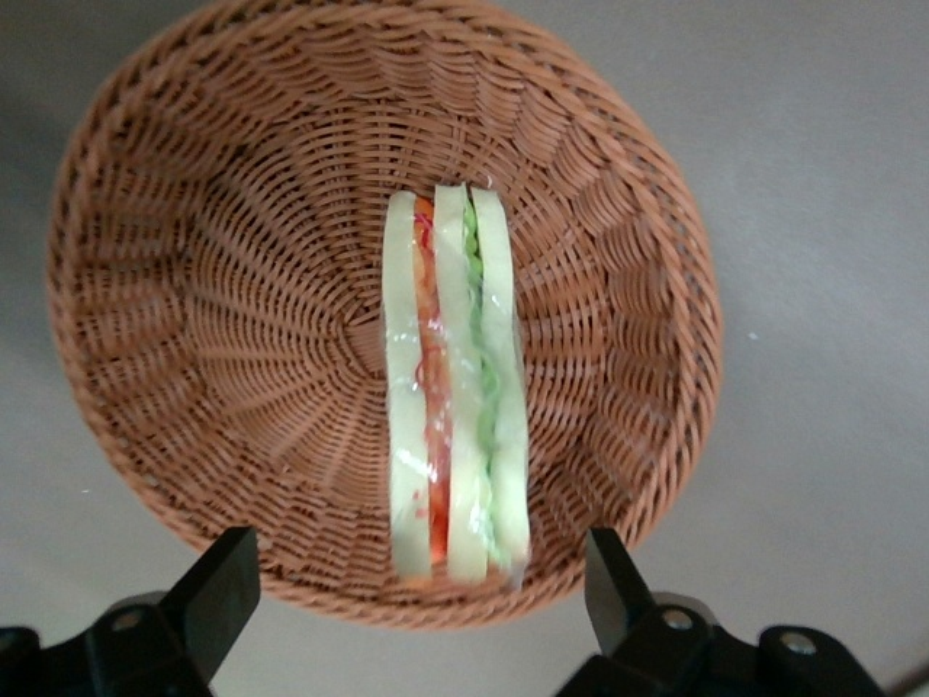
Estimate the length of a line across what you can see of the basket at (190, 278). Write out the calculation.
Real span ≈ 28.6 cm
Opposite edges: (51, 314), (719, 314)
Apparent span = 719 - 51 = 668 px
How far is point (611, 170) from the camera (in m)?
0.205
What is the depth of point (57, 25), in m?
0.256
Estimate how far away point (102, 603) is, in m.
0.403
